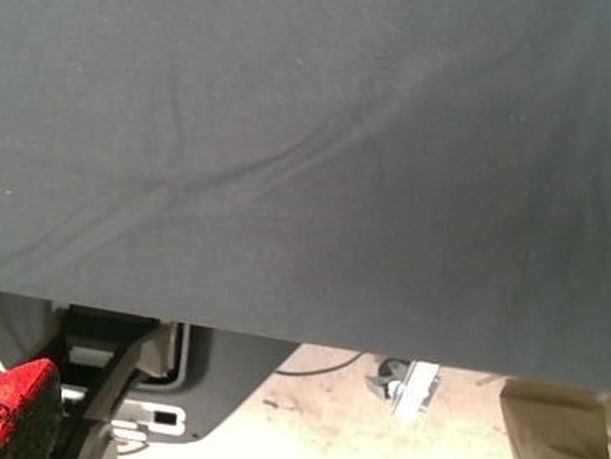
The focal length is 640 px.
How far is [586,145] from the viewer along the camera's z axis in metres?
0.23

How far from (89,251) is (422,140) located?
5.40 inches

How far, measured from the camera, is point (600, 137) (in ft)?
0.76

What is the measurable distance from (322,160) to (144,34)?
78mm

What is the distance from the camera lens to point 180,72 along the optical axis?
8.86 inches

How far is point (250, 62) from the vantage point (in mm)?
220

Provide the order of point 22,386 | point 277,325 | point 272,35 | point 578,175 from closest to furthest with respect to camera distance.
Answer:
point 22,386 < point 272,35 < point 578,175 < point 277,325

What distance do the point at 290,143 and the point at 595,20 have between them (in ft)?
0.37

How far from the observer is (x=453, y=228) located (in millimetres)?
247

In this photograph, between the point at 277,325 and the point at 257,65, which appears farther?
the point at 277,325

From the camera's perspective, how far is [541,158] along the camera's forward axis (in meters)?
0.23

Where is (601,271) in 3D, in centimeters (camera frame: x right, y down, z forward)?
(11.5, 1.6, 25.0)

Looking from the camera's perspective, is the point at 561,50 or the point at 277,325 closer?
the point at 561,50

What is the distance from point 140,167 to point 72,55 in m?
0.05

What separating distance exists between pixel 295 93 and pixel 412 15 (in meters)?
0.05

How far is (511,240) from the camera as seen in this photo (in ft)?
0.81

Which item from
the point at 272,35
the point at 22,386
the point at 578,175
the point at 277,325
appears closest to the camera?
the point at 22,386

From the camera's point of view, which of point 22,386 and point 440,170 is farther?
point 440,170

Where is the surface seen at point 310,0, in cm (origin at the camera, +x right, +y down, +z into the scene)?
(0.2, -7.7, 21.2)

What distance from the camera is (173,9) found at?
0.712ft

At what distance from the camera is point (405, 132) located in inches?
9.19

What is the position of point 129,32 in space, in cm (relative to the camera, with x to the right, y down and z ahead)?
(-6.2, -6.9, 22.0)

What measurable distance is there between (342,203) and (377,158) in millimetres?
21
